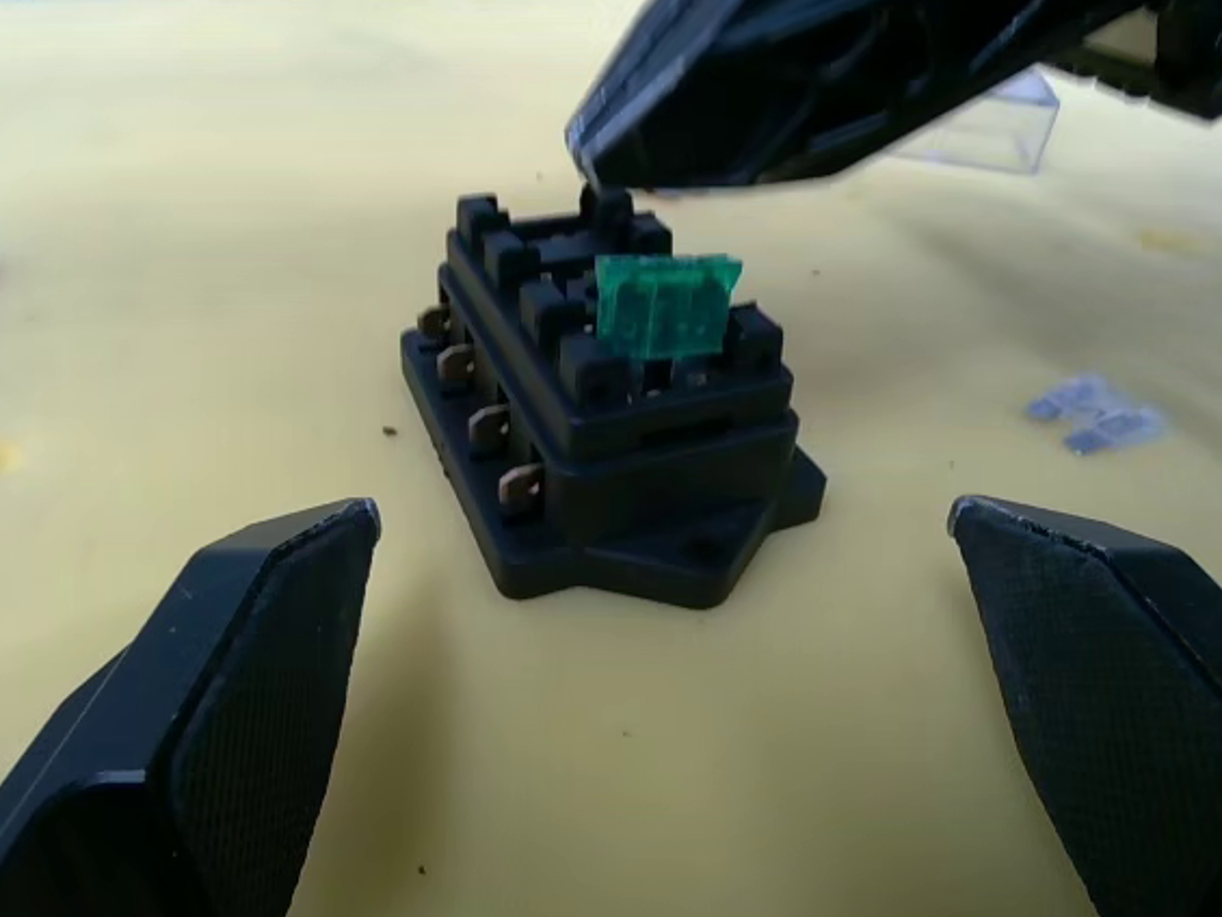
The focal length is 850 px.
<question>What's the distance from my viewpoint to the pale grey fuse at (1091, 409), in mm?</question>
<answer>about 162 millimetres</answer>
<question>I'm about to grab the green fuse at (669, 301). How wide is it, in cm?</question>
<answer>about 1.8 centimetres</answer>
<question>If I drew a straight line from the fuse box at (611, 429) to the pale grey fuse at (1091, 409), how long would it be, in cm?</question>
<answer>about 10.8 centimetres</answer>
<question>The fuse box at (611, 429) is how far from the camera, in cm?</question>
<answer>about 10.9 centimetres</answer>
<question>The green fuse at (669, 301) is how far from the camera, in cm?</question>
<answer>about 10.7 centimetres</answer>
